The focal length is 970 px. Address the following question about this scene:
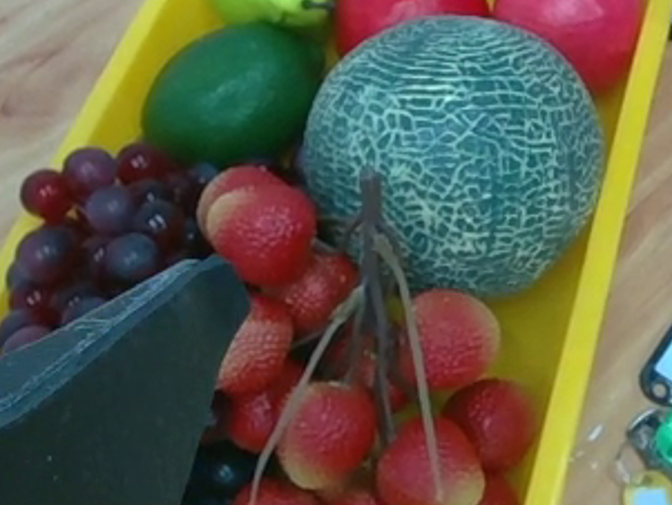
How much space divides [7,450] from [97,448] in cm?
1.9

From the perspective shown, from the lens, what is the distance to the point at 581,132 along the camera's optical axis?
36.2 centimetres

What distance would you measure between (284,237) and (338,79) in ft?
0.227

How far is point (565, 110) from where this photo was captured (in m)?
0.355

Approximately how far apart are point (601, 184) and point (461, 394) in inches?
3.97

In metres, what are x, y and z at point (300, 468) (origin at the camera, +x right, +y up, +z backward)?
(-0.010, -0.074, -0.348)

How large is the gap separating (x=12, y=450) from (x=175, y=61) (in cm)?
38.3

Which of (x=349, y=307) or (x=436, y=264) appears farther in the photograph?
(x=436, y=264)

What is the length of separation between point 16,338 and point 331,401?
109 millimetres

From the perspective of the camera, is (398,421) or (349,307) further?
(398,421)

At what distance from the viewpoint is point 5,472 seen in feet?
0.303

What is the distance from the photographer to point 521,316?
0.425 meters

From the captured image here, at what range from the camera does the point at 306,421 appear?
13.53 inches

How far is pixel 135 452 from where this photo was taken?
0.399 feet

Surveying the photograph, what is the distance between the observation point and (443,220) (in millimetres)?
347

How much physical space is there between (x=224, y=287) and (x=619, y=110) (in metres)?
0.283

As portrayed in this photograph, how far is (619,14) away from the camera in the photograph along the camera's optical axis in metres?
0.418

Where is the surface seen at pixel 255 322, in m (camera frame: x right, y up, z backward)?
(-0.026, -0.024, -0.353)

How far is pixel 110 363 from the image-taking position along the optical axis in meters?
0.113

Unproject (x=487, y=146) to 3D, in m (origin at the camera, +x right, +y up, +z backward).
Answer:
(0.055, 0.038, -0.341)
